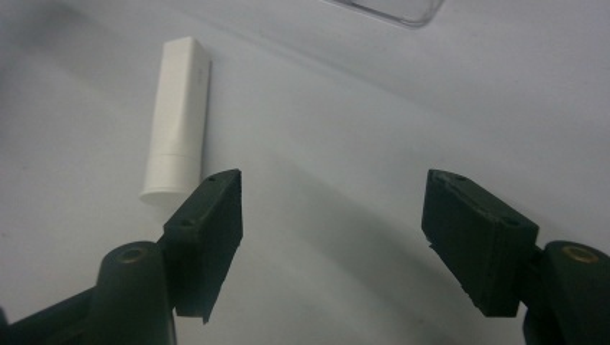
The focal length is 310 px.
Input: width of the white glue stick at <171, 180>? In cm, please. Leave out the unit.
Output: 2.3
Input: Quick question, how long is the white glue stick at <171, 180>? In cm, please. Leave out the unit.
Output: 9.0
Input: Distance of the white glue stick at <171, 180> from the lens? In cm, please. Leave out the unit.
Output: 13.8
